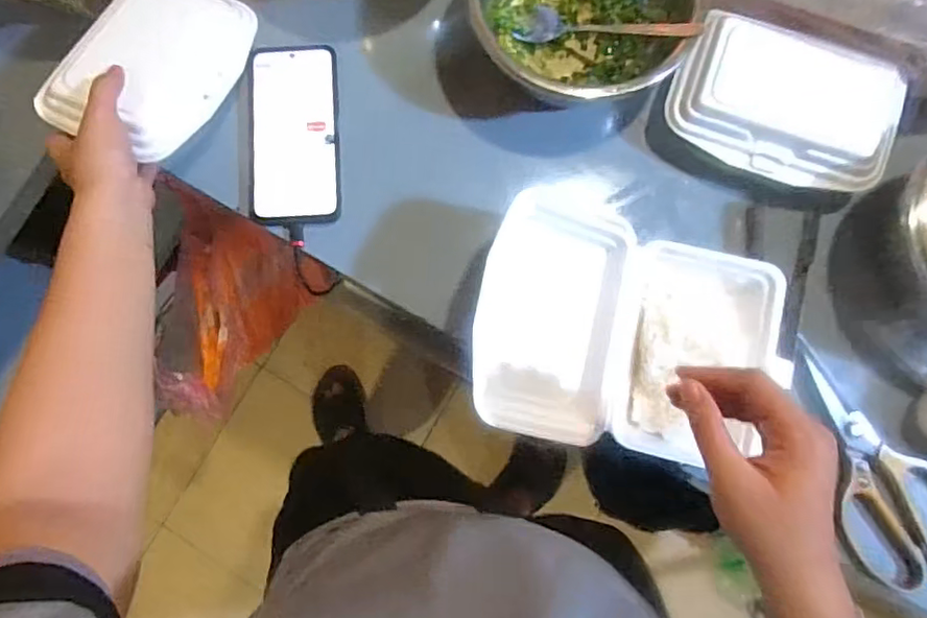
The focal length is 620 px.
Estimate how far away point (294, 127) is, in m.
0.573
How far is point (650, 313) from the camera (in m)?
0.470
